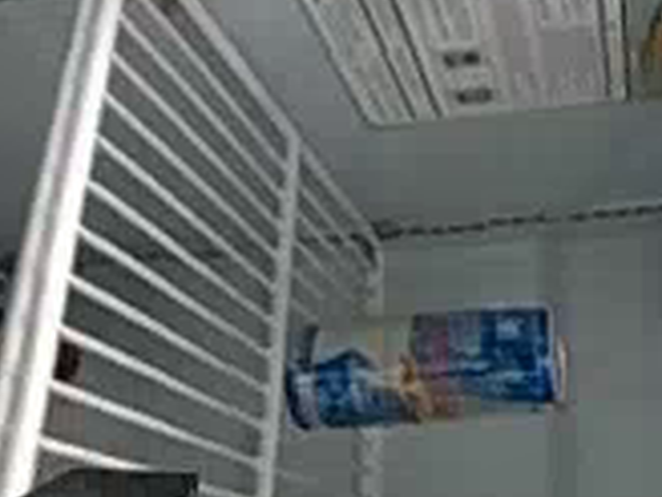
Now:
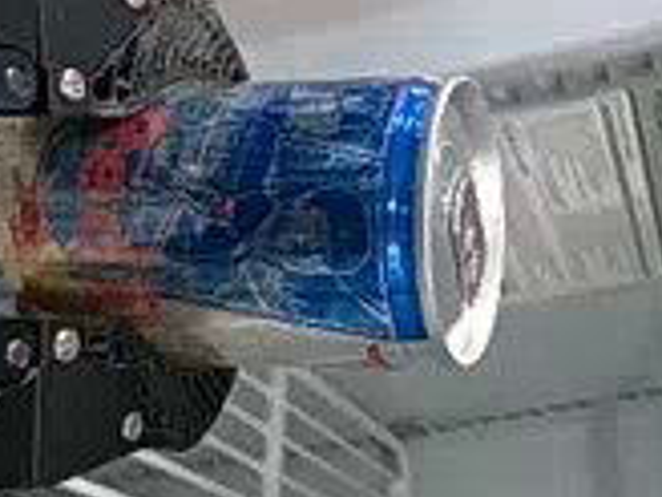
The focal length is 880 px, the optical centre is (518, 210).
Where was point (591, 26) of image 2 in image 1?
out of view
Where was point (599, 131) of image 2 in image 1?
out of view
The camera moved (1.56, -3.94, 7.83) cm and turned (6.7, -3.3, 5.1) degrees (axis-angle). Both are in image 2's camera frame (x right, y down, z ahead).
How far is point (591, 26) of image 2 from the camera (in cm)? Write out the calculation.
In image 1: out of view, so can't triangulate
Estimated depth ≈ 26.0 cm
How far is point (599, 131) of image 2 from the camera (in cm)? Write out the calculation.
In image 1: out of view, so can't triangulate
Estimated depth ≈ 30.1 cm
